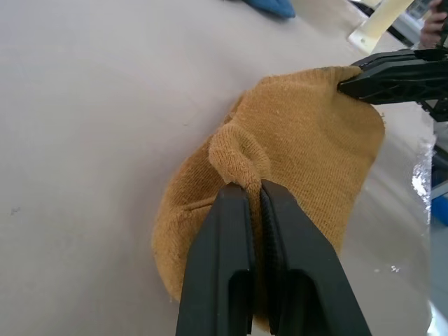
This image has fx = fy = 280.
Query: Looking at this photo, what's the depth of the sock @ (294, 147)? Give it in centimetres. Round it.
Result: Approximately 14 cm
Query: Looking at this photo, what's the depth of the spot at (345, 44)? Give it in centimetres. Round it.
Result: Approximately 42 cm
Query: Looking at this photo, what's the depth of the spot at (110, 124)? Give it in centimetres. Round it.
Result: Approximately 15 cm
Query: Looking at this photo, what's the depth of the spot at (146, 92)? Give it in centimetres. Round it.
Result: Approximately 18 cm
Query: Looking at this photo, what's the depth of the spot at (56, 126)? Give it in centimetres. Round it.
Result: Approximately 14 cm
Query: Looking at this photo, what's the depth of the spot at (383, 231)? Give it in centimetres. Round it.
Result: Approximately 20 cm
